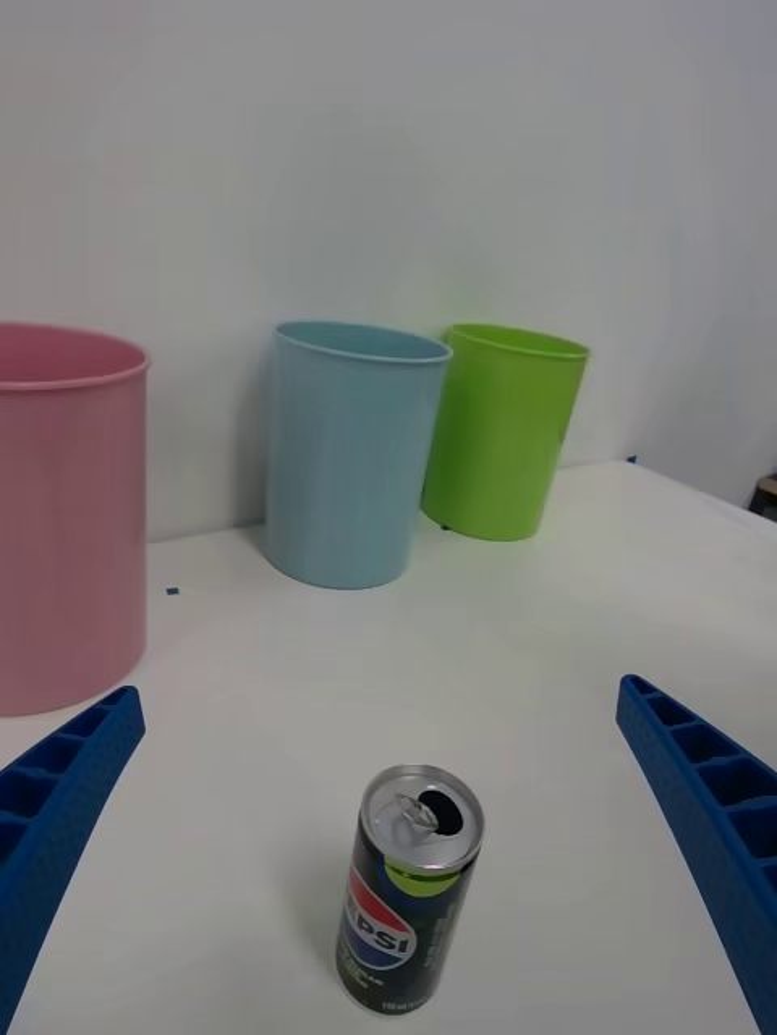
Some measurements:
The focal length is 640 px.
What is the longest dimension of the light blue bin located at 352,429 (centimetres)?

26.6 cm.

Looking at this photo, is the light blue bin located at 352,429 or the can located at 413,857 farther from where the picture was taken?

The light blue bin.

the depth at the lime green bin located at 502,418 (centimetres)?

69.4 cm.

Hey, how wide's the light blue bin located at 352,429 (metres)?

0.146 m.

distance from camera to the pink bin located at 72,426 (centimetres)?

35.3 cm.

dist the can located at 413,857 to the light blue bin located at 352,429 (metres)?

0.365 m.

